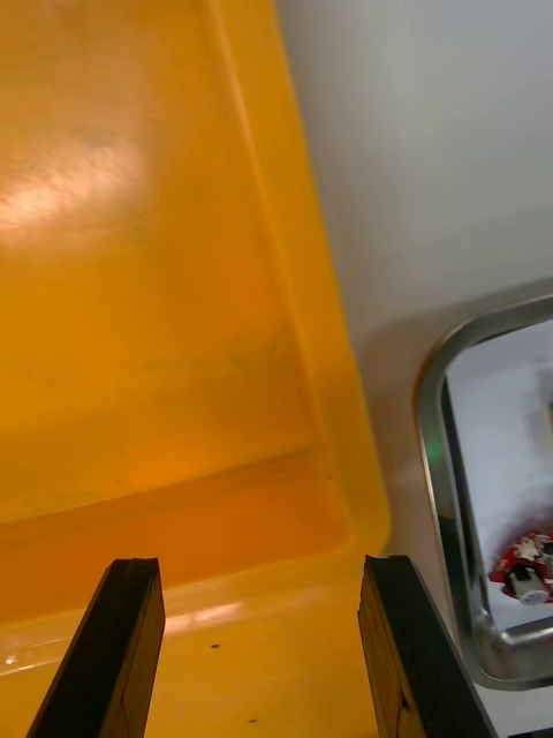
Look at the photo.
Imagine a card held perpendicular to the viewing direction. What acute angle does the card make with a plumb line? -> 67°
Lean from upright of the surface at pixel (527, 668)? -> 16°
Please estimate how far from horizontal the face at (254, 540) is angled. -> 87°
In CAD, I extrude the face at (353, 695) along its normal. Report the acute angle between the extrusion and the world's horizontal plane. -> 89°
